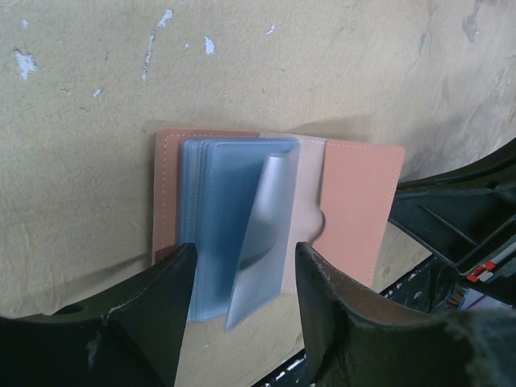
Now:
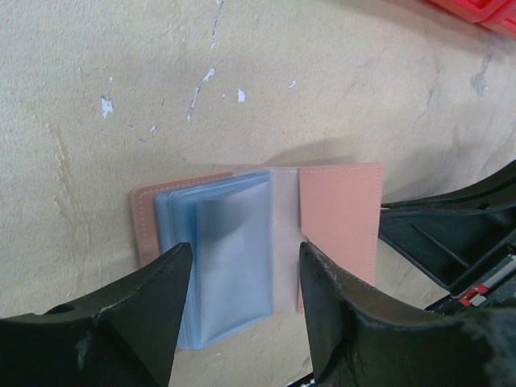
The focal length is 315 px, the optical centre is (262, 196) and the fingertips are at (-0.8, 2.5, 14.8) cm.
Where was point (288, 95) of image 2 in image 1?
[266, 44]
